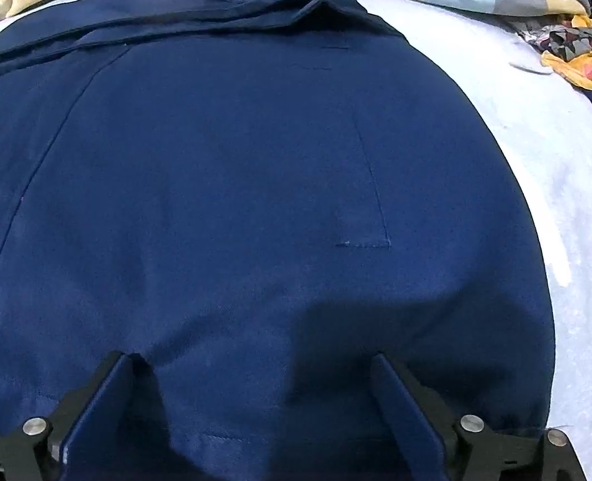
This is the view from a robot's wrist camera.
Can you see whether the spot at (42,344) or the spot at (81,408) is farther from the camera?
The spot at (42,344) is deeper.
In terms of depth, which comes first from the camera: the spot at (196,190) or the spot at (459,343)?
The closer one is the spot at (459,343).
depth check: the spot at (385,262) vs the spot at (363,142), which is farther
The spot at (363,142) is the farther one.
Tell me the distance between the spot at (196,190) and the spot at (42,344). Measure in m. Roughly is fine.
Around 0.09 metres.
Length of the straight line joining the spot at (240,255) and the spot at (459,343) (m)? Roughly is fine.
Estimated: 0.09 metres.
